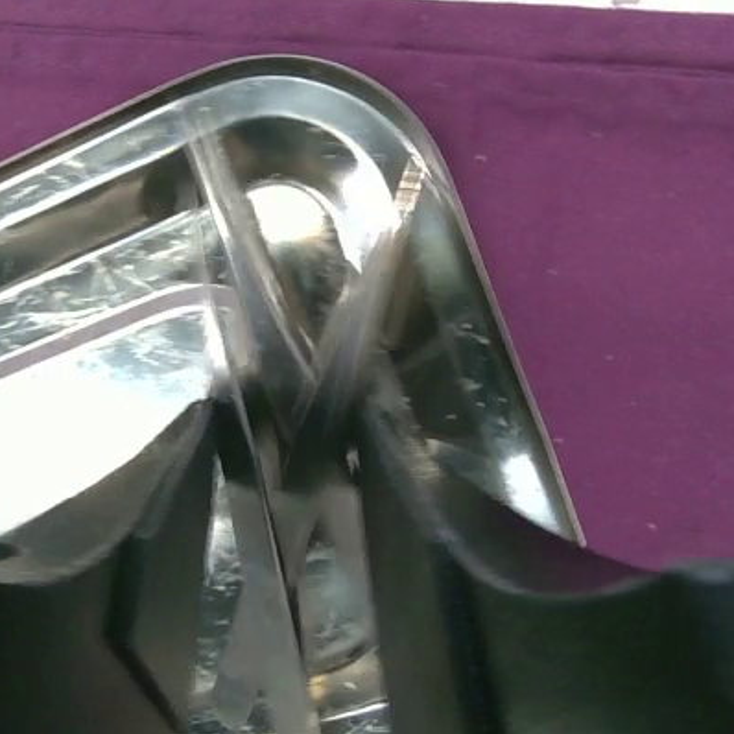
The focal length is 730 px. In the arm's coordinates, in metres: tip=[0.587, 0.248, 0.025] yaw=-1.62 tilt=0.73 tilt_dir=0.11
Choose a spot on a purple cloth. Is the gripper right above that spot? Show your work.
Purple cloth: pixel (659, 174)
Going straight down, the gripper lands at: (284, 419)
Gap right in the image ~ 0.072 m
Gap up in the image ~ 0.050 m
Image right, in the arm's axes = (cos(yaw), sin(yaw)) = (cos(-1.62), sin(-1.62)) = (-0.049, -0.999)
Image up, in the arm's axes = (-sin(yaw), cos(yaw)) = (0.999, -0.049)
Move = gap right * image right + gap up * image up = 0.072 * (-0.049, -0.999) + 0.050 * (0.999, -0.049) = (0.046, -0.074) m
Goal = tip + move = (0.587, 0.248) + (0.046, -0.074) = (0.633, 0.174) m
Distance to move = sqrt(0.046**2 + (-0.074)**2) = 0.087 m
Lined up (within 0.02 m)? 0.087 >= 0.02, so no
